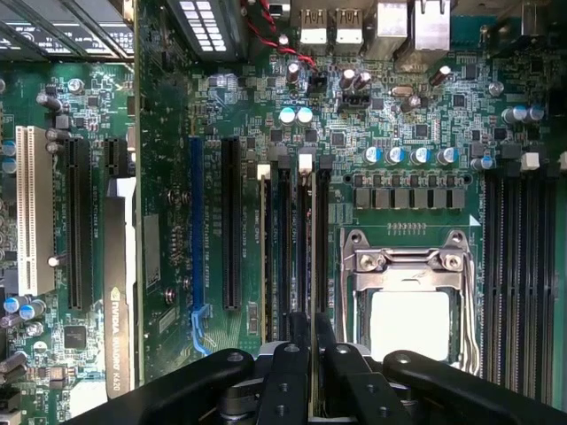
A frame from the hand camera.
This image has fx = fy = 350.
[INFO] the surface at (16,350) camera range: 18.9 cm.
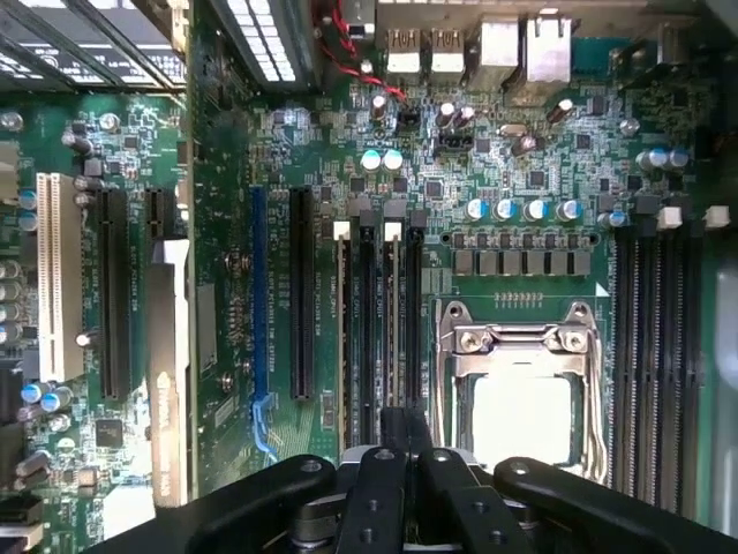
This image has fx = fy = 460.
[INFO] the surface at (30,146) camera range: 19.5 cm.
